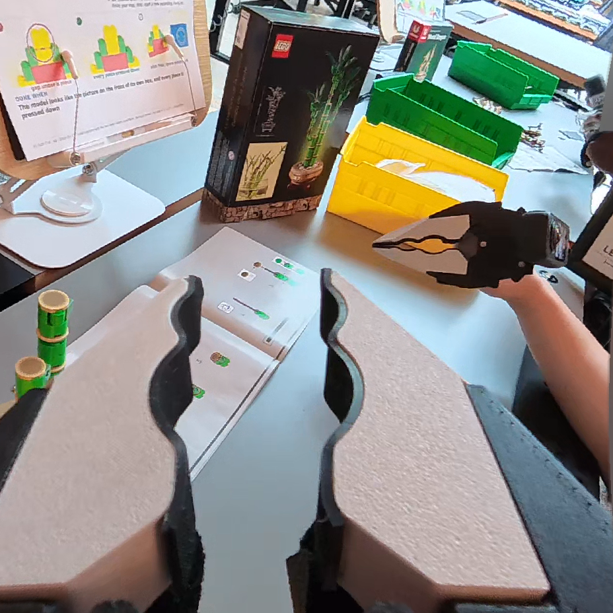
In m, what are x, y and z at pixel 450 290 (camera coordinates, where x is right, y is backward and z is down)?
(0.211, -0.814, -0.024)

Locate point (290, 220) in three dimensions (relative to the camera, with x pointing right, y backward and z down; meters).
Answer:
(-0.026, -0.821, -0.131)

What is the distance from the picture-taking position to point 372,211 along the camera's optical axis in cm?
86.0

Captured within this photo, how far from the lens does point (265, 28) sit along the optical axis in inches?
23.99

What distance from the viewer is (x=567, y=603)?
0.063 meters

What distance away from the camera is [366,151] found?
100.6 cm

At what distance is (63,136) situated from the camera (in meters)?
0.484

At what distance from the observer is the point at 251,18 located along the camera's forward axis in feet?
2.032

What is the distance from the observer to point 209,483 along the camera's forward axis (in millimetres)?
437

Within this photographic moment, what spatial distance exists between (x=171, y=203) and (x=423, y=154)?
0.483 metres

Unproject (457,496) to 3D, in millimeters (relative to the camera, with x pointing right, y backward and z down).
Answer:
(21, -75, 26)

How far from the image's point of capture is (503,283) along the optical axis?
2.014 ft

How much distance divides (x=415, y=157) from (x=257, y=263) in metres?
0.445

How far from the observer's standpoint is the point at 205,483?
0.436 m

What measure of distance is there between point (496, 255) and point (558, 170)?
969 mm
